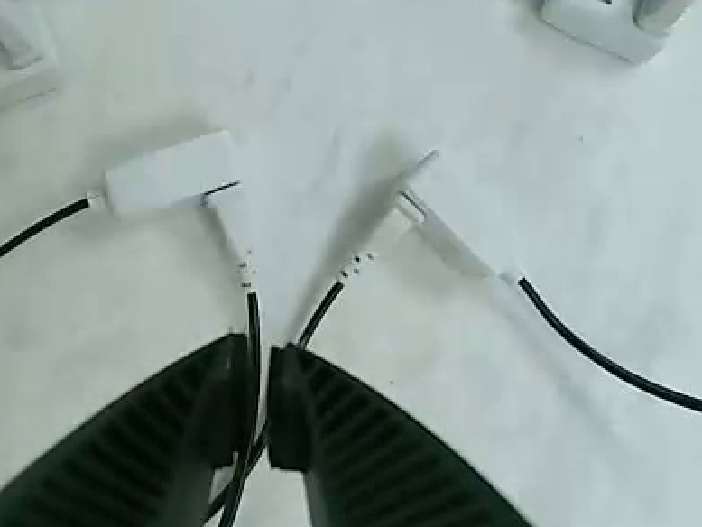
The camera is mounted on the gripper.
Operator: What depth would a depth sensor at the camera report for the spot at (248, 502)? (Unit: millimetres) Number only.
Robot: 295
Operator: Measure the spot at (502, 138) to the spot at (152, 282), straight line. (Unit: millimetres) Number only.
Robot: 145
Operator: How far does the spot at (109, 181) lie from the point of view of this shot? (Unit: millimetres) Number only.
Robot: 298
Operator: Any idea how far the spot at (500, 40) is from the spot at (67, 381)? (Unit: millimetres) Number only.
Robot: 210
